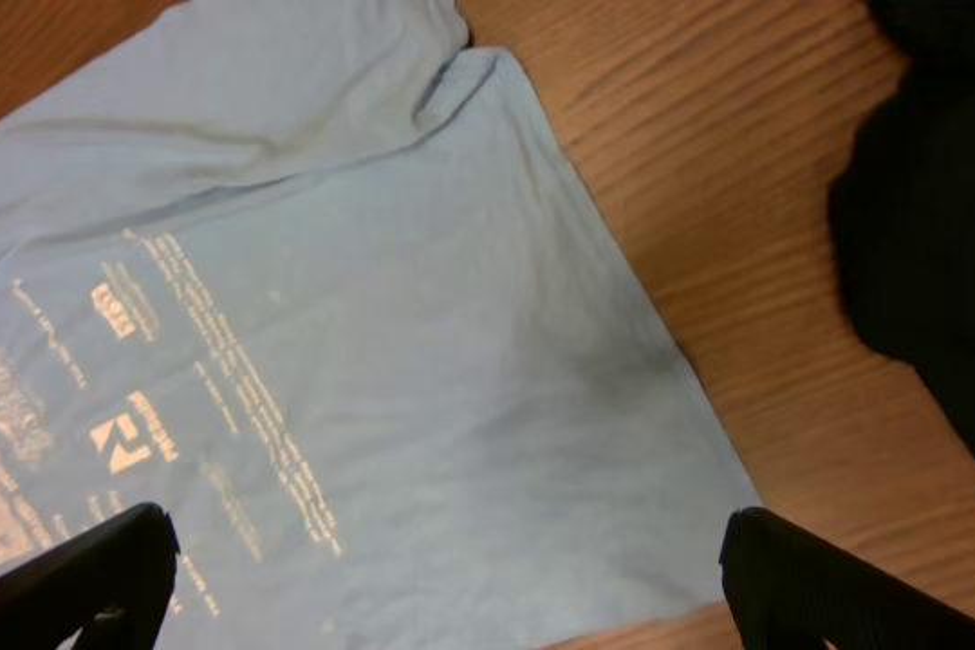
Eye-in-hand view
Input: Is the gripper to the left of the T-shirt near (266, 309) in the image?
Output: no
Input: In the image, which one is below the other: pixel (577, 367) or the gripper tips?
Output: the gripper tips
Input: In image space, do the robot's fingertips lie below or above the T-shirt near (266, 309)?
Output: below
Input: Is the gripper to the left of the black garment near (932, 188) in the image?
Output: yes
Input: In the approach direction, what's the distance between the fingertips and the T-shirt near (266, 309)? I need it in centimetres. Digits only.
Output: 27.8
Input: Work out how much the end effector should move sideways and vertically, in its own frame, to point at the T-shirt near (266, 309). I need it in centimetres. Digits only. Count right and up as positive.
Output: (-12.0, -8.0)
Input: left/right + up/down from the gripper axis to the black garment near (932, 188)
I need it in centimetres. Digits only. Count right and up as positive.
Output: (19.2, 2.4)
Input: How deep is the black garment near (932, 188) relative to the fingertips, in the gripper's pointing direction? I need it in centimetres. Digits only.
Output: 16.1
